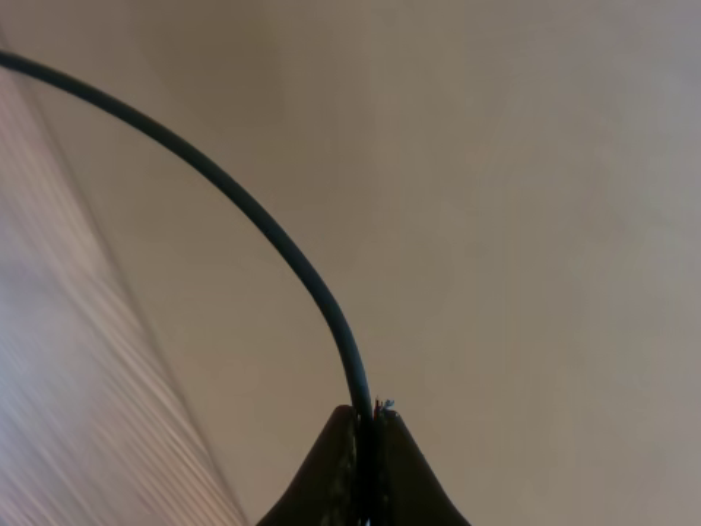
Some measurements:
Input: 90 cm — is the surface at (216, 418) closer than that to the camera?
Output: yes
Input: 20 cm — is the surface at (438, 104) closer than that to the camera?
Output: no
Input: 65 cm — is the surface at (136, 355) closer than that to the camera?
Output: yes
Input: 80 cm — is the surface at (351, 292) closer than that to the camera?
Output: yes
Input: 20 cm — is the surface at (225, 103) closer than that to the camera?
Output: no
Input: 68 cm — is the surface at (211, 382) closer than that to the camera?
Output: yes
